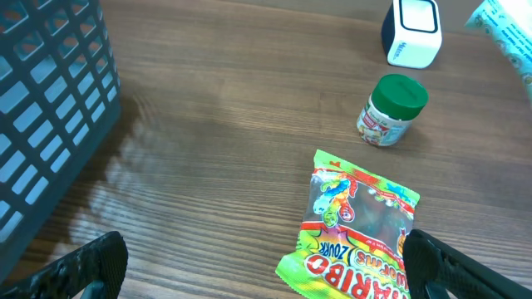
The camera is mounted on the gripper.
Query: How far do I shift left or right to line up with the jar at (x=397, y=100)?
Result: 6.5 inches right
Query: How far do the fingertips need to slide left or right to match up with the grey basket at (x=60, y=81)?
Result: 7.7 inches left
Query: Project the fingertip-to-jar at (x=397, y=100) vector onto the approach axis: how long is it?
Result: 10.2 inches
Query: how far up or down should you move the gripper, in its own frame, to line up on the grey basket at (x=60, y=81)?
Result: 0.7 inches up
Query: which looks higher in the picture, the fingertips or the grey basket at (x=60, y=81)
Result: the grey basket at (x=60, y=81)
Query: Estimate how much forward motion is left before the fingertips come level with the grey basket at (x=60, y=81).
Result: 7.3 inches
